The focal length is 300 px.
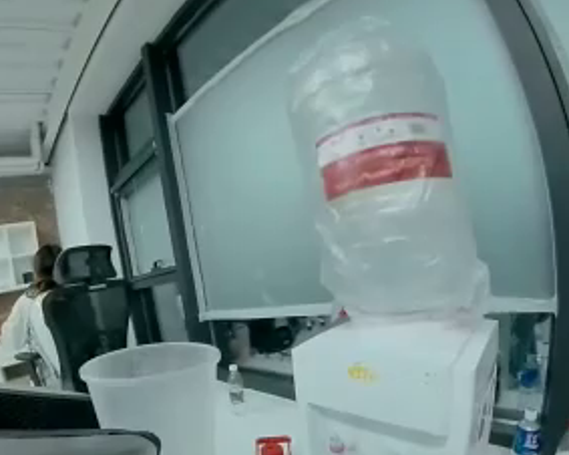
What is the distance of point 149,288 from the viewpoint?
2281 mm

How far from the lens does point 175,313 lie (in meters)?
2.032

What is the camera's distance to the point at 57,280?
1.102m

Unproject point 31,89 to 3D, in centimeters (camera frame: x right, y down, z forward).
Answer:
(-202.5, -136.6, 211.9)

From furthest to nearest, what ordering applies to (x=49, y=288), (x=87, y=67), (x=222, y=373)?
(x=87, y=67) → (x=222, y=373) → (x=49, y=288)

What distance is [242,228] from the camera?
1508 millimetres

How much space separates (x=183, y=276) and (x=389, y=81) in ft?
4.963

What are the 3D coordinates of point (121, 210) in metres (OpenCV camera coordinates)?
(-1.315, -0.203, 2.342)

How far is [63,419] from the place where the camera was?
3.98 inches

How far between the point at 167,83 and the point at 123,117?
820 millimetres

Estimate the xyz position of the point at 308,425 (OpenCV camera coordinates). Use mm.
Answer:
(59, 350, 476)

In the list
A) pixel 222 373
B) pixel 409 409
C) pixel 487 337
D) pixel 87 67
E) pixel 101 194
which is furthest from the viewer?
pixel 101 194

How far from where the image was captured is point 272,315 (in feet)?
4.495

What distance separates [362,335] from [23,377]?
281.2 cm

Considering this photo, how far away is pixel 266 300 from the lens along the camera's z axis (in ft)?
4.636

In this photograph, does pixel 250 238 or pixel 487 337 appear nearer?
pixel 487 337

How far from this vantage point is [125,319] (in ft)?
4.731

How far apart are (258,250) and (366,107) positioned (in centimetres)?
104.7

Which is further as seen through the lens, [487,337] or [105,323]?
[105,323]

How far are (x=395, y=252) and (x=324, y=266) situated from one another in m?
0.137

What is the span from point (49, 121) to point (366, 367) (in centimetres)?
339.1

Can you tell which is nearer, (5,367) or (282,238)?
(282,238)

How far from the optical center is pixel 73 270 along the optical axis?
1155mm
